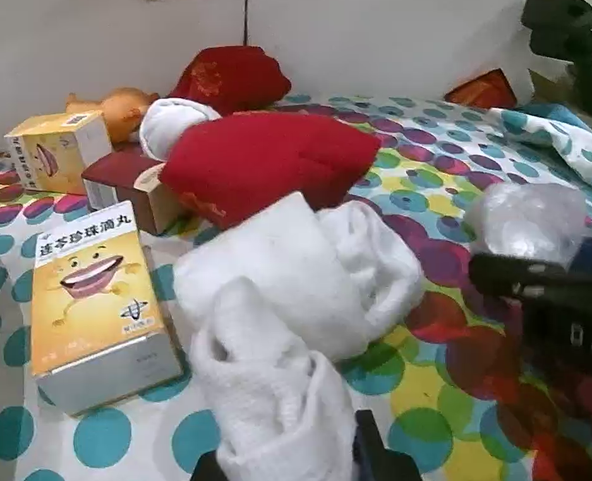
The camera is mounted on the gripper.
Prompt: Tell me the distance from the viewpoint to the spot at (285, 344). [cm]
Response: The spot at (285, 344) has a depth from the camera of 8.6 cm.

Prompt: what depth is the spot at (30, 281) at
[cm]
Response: The spot at (30, 281) appears at a camera distance of 17.2 cm.

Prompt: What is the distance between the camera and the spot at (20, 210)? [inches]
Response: In this image, the depth of the spot at (20, 210) is roughly 8.9 in.

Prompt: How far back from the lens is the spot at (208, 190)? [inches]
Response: From the viewpoint of this photo, the spot at (208, 190) is 6.5 in away.

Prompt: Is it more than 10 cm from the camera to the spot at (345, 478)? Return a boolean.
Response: false

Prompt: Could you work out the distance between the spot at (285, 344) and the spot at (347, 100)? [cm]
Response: distance from the spot at (285, 344) to the spot at (347, 100) is roughly 31.8 cm

